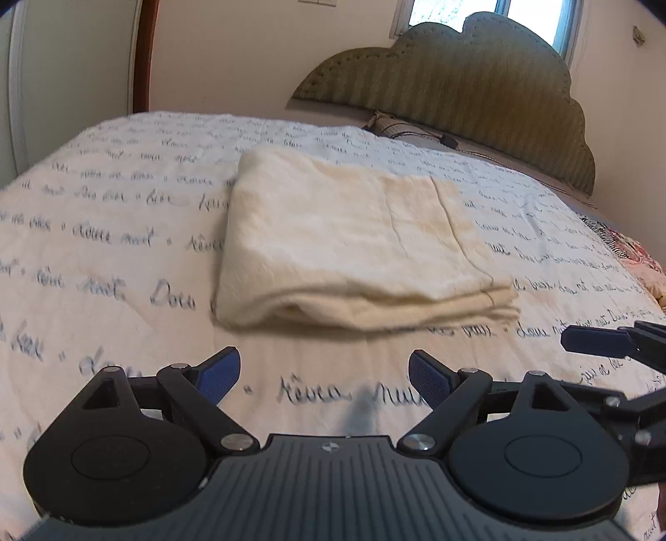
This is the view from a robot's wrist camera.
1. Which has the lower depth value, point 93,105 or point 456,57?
Point 93,105
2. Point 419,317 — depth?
22.3 centimeters
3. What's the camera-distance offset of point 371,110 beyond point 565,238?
81.3 centimeters
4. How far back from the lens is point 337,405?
18.0 centimeters
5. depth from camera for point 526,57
108.1 centimeters
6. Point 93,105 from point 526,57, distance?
206.7 centimeters
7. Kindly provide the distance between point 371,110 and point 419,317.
138.6 centimeters
